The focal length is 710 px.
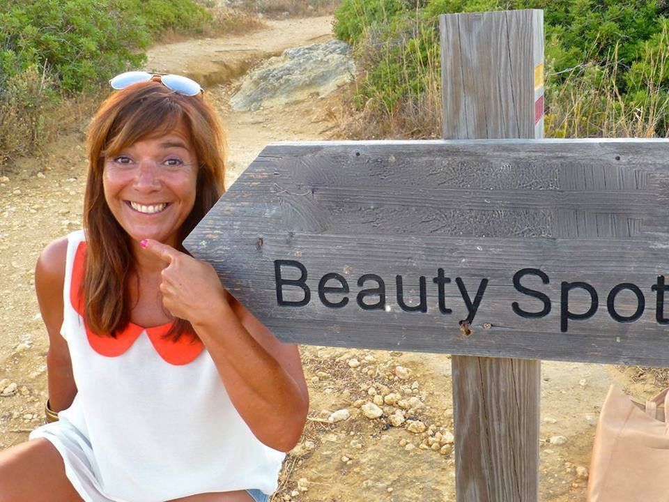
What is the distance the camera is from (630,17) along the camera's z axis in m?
5.18

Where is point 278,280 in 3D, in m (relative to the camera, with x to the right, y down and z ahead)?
(-0.11, 0.06, 1.39)

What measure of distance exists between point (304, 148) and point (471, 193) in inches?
12.4

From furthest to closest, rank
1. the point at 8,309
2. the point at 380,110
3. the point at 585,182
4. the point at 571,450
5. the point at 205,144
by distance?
the point at 380,110, the point at 8,309, the point at 571,450, the point at 205,144, the point at 585,182

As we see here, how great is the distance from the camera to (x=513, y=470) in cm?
148

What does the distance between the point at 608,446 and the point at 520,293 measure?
1.39m

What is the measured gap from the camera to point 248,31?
1580cm

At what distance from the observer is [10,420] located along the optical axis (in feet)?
9.69

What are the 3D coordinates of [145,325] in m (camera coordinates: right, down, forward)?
(-0.47, 0.19, 1.76)

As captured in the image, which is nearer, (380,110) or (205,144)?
(205,144)

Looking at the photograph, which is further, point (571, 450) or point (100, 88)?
point (100, 88)

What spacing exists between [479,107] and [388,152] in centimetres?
20

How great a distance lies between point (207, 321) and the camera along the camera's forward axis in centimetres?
136

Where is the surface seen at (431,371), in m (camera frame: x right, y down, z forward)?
(0.42, 0.52, 3.08)

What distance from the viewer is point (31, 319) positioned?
3715 millimetres

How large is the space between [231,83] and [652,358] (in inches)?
421

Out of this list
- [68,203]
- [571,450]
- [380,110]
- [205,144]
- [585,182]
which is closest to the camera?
[585,182]

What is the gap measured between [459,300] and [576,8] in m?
4.84

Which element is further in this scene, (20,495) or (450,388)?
(450,388)

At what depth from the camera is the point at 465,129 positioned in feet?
4.34

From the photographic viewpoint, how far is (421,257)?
1289mm

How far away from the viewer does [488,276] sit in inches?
49.5

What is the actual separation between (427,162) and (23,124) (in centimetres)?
552
